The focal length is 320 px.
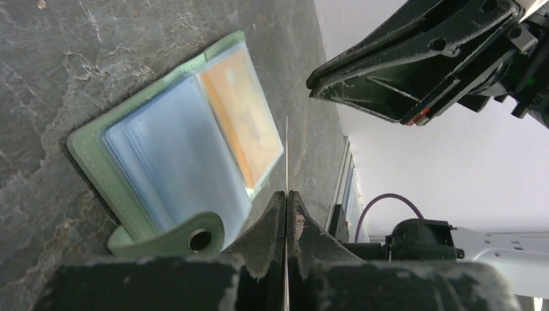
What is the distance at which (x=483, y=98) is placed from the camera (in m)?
0.290

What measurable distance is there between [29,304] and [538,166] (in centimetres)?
75.2

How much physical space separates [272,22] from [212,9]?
0.118m

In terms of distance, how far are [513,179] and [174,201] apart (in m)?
0.691

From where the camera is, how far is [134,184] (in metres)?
0.135

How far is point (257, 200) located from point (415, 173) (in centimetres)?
51.6

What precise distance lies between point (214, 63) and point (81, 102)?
0.088 meters

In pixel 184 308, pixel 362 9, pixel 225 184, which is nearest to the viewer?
pixel 184 308

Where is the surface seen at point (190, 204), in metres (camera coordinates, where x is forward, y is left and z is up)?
(0.166, 0.043, -0.025)

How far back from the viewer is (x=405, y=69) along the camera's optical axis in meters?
0.217

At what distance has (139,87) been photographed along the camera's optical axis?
0.153 metres

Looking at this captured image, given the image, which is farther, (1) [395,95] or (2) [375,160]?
(2) [375,160]

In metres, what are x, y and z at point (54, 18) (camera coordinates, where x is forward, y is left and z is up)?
(0.119, 0.080, 0.050)

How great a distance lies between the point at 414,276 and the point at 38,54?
5.25 inches

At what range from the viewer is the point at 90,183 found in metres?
0.125

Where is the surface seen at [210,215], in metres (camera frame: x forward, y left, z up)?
(0.126, 0.025, -0.024)

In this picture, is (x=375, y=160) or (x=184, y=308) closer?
(x=184, y=308)

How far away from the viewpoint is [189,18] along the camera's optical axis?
195 mm

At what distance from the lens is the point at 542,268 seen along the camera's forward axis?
31.9cm

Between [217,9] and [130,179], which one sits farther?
[217,9]

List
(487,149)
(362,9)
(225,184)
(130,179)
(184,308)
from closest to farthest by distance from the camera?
1. (184,308)
2. (130,179)
3. (225,184)
4. (362,9)
5. (487,149)

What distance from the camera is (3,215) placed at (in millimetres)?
98

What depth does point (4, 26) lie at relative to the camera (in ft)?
0.342
